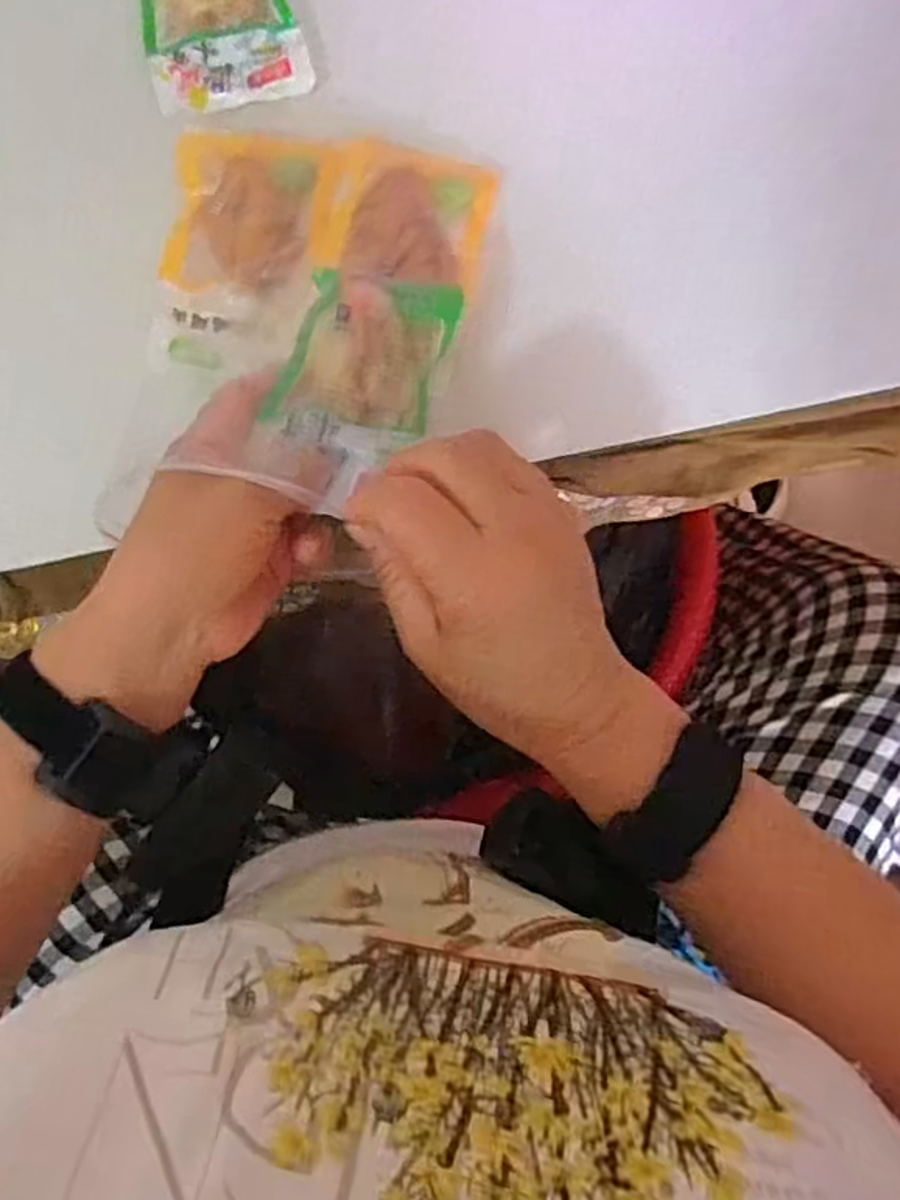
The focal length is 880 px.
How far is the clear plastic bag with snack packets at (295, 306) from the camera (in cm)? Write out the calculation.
Opposite edges: (207, 133), (120, 537)
True size ≈ 18.7 cm
Apparent size = √((207 − 120)² + (537 − 133)²) = 413 px
Depth = focal length × true size ÷ apparent size = 880 × 18.7 ÷ 413 = 39.8 cm
